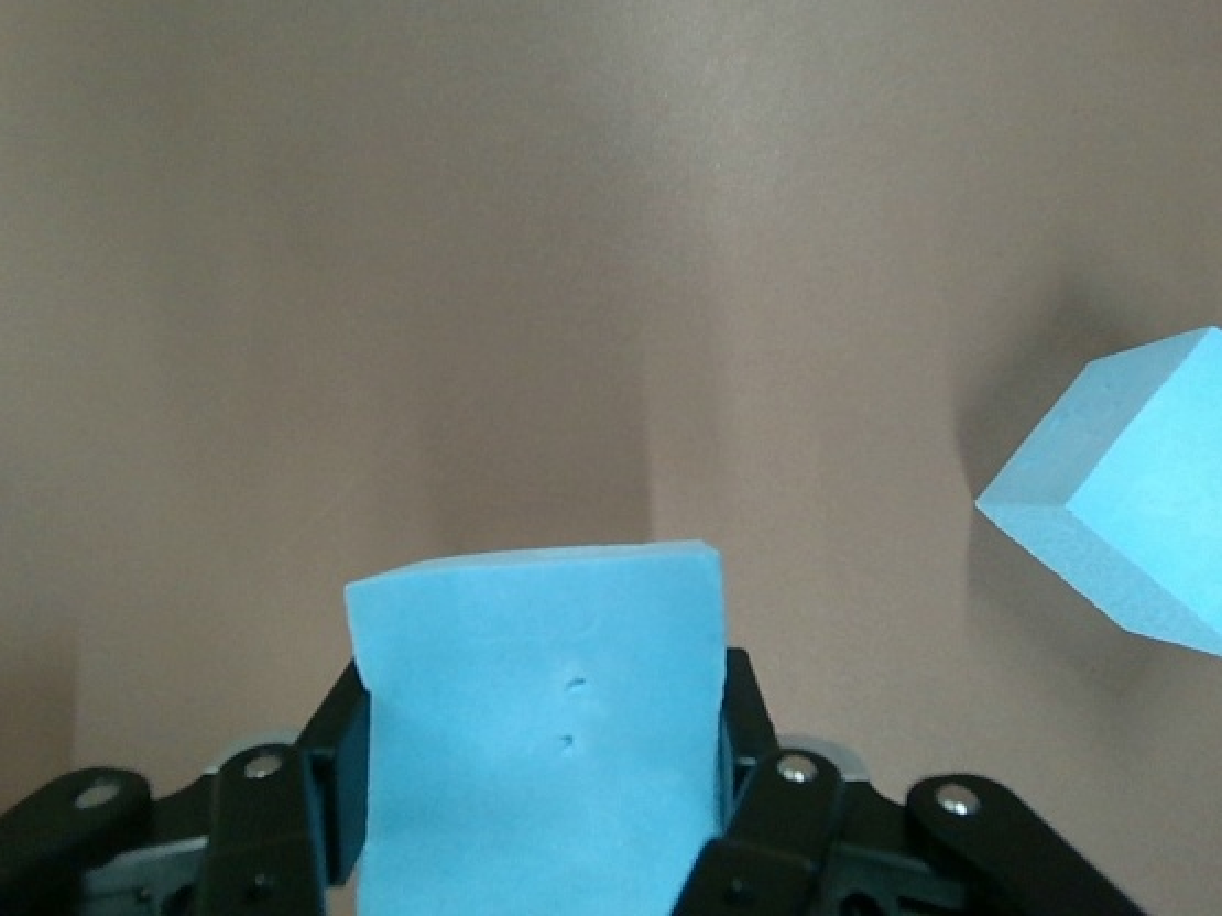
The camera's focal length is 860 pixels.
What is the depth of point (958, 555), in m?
0.26
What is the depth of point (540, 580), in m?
0.14
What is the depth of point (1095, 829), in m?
0.25
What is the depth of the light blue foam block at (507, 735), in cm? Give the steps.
Physical size ≈ 5.5 cm
Edges: (370, 741), (715, 726)
Apparent size = √((715 - 370)² + (741 - 726)²) = 345 px
Distance = focal length · physical size / apparent size = 860 · 5.5 / 345 = 13.7 cm
